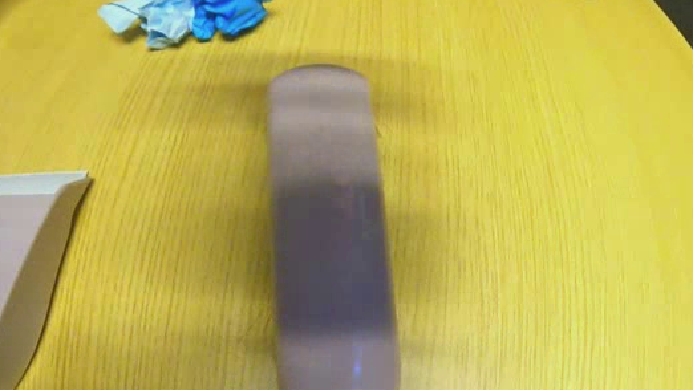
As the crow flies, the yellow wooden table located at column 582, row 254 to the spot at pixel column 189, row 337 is 6.5 inches.
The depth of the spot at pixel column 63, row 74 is 7.6 inches.
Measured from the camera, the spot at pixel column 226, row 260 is 6.0 inches away.
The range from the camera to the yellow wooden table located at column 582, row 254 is 6.4 inches.
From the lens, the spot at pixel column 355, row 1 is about 8.8 inches away.
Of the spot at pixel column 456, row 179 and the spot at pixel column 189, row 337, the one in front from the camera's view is the spot at pixel column 189, row 337.
